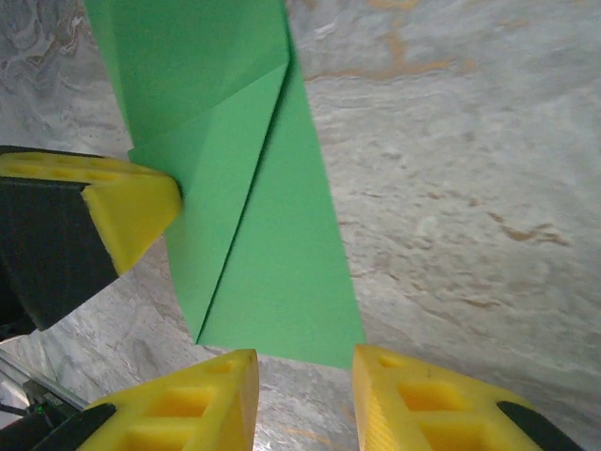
Nearer to camera: the spot at pixel (x=216, y=15), or the spot at pixel (x=408, y=90)?
the spot at pixel (x=408, y=90)

does the spot at pixel (x=582, y=375) sit further than 4 centimetres away from the lens
True or false?
true

Which one is deeper in the image, the spot at pixel (x=470, y=91) or the spot at pixel (x=147, y=99)?
the spot at pixel (x=147, y=99)

